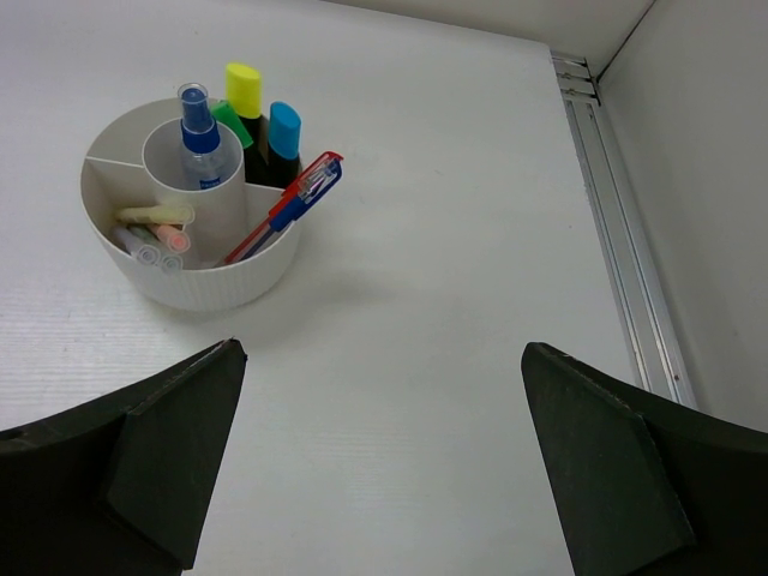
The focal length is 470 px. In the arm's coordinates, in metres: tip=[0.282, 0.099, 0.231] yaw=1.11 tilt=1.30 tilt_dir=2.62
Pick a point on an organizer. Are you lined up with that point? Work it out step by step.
Organizer: at (115, 180)
Spot straight below the gripper: (317, 443)
Gap right in the image: about -0.155 m
Gap up in the image: about 0.157 m
Image right, in the arm's axes = (cos(yaw), sin(yaw)) = (cos(1.11), sin(1.11)) = (0.445, 0.896)
Image up, in the arm's axes = (-sin(yaw), cos(yaw)) = (-0.896, 0.445)
Move = gap right * image right + gap up * image up = -0.155 * (0.445, 0.896) + 0.157 * (-0.896, 0.445) = (-0.210, -0.069) m
Goal = tip + move = (0.282, 0.099) + (-0.210, -0.069) = (0.072, 0.030) m
Distance to move = sqrt((-0.210)^2 + (-0.069)^2) = 0.221 m
Lined up (within 0.02 m)? 0.221 >= 0.02, so no
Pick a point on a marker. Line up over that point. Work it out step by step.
Marker: at (283, 161)
Spot straight below the gripper: (317, 443)
Gap right in the image: about -0.042 m
Gap up in the image: about 0.180 m
Image right, in the arm's axes = (cos(yaw), sin(yaw)) = (cos(1.11), sin(1.11)) = (0.445, 0.896)
Image up, in the arm's axes = (-sin(yaw), cos(yaw)) = (-0.896, 0.445)
Move = gap right * image right + gap up * image up = -0.042 * (0.445, 0.896) + 0.180 * (-0.896, 0.445) = (-0.180, 0.042) m
Goal = tip + move = (0.282, 0.099) + (-0.180, 0.042) = (0.102, 0.141) m
Distance to move = sqrt((-0.180)^2 + 0.042^2) = 0.185 m
Lined up already (within 0.02 m)? 0.185 >= 0.02, so no
